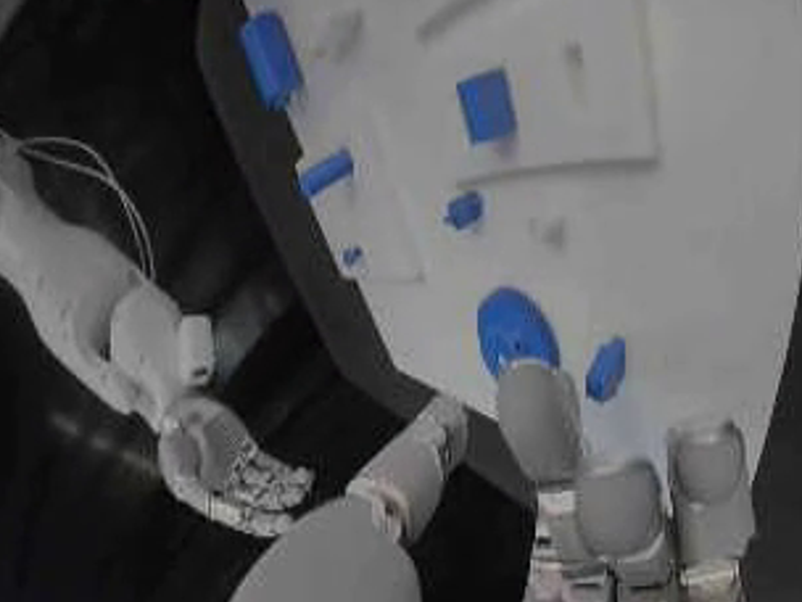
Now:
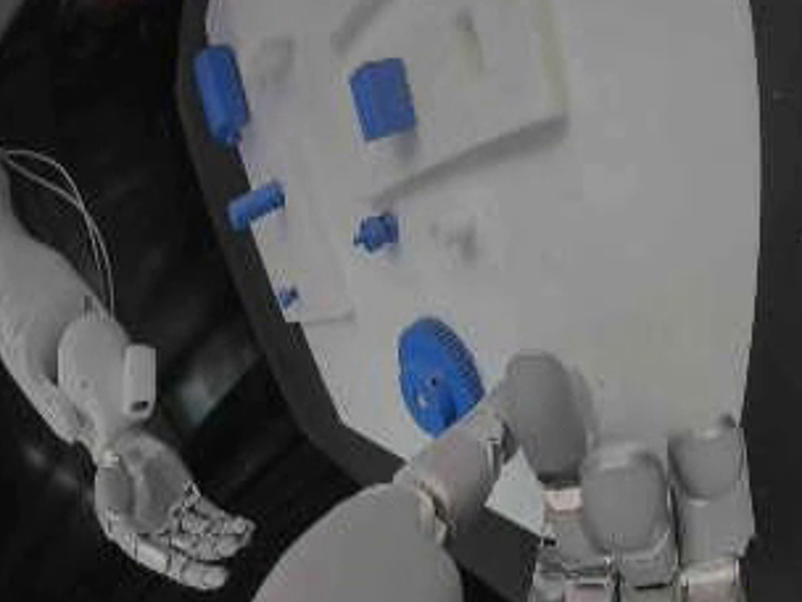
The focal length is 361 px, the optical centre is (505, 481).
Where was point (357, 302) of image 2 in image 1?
[430, 266]
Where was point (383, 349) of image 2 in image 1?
[460, 311]
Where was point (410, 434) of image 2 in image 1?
[483, 386]
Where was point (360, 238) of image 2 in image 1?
[449, 217]
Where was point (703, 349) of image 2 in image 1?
[753, 349]
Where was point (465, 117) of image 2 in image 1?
[568, 136]
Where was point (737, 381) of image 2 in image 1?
[778, 376]
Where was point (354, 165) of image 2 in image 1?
[447, 152]
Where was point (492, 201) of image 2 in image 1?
[583, 205]
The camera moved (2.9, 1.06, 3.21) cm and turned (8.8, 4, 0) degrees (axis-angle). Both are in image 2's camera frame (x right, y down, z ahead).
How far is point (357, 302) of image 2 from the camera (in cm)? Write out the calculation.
In image 1: (430, 266)
Lens distortion: too large to triangulate
Depth by eye ≈ 22.4 cm
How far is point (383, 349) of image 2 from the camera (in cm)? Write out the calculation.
In image 1: (460, 311)
Lens distortion: too large to triangulate
Depth by eye ≈ 23.6 cm
